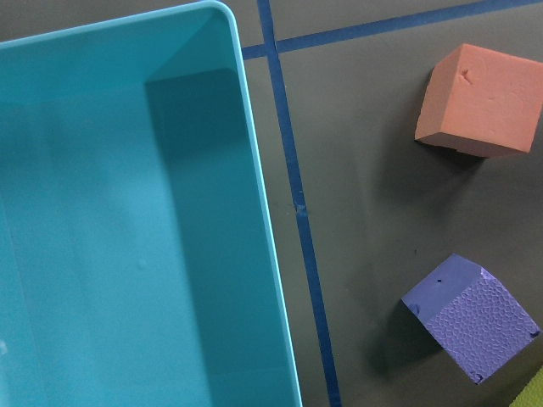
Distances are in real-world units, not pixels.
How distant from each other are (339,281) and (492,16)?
0.814ft

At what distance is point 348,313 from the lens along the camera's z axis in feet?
1.11

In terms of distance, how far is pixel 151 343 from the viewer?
1.130ft

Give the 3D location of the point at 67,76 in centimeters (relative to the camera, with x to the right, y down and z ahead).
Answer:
(-14.9, -9.4, 28.7)

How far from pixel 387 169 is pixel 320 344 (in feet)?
0.53

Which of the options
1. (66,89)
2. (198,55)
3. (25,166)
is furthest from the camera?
(25,166)

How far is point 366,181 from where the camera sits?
1.078 ft

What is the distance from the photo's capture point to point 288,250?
0.34 m

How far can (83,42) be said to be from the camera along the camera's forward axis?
0.24 m

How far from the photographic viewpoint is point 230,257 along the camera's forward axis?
337mm

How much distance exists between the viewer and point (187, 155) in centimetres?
33.0

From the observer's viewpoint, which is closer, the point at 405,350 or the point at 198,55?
the point at 198,55

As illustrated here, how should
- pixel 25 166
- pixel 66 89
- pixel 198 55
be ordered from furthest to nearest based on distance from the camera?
pixel 25 166, pixel 66 89, pixel 198 55

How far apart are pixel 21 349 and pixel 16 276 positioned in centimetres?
6.6

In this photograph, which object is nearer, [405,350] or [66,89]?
[66,89]

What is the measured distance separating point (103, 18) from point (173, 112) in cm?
9.5

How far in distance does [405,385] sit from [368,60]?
27.8 centimetres

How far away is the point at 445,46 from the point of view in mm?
317

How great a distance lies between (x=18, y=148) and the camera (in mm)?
333

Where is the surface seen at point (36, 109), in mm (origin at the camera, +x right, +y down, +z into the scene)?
(-198, -81, 330)

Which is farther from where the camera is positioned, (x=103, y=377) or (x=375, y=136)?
(x=103, y=377)

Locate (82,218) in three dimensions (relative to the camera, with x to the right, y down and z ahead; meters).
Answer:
(-0.161, 0.011, 0.337)

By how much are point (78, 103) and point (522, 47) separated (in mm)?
365
